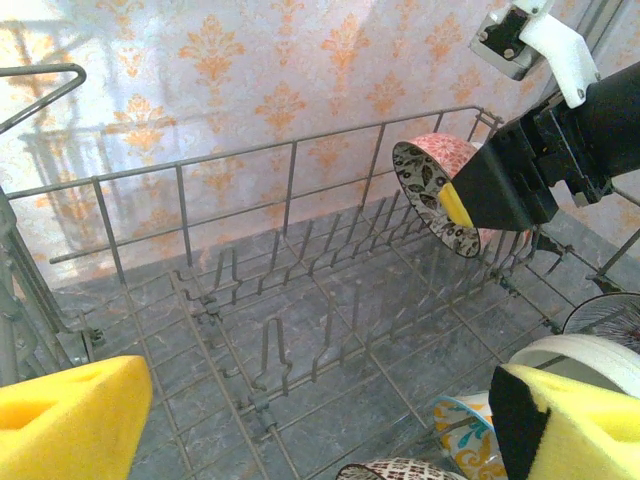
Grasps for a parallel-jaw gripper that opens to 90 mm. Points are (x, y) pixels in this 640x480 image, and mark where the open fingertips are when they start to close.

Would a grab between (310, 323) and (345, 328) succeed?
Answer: Yes

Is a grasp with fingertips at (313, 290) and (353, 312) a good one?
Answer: No

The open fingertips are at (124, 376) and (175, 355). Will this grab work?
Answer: No

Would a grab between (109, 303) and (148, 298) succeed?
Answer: Yes

